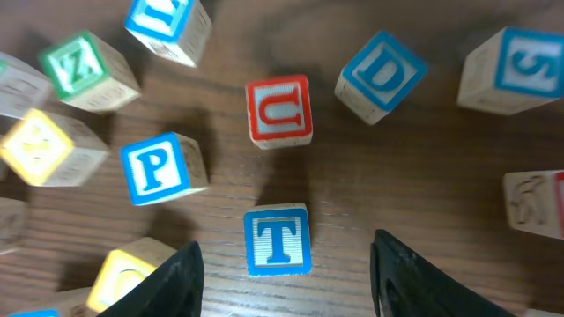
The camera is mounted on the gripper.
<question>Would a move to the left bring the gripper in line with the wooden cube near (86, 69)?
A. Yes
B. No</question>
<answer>A.</answer>
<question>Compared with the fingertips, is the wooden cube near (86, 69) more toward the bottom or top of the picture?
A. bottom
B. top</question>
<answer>B.</answer>
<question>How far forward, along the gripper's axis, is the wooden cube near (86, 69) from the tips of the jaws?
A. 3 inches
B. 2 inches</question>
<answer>A.</answer>
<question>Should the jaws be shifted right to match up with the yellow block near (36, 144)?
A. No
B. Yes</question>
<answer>A.</answer>
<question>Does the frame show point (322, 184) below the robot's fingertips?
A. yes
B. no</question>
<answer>B.</answer>
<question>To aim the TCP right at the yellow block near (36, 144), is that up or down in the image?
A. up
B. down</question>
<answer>A.</answer>
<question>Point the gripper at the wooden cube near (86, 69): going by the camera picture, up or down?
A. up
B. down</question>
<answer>A.</answer>
